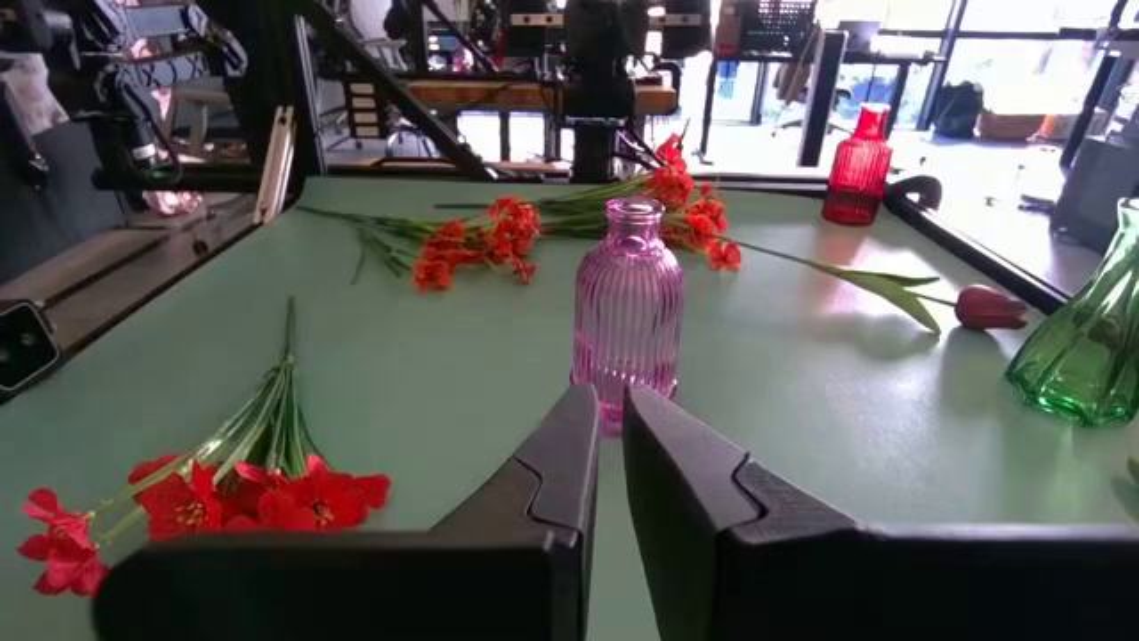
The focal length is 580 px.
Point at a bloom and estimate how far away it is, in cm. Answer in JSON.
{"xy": [986, 310], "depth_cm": 42.8}
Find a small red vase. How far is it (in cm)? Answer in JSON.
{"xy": [856, 186], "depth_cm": 63.8}
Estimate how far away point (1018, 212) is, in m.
3.218
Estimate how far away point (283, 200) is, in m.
0.663
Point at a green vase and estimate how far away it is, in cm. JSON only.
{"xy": [1074, 371], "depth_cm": 33.9}
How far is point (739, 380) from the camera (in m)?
0.367
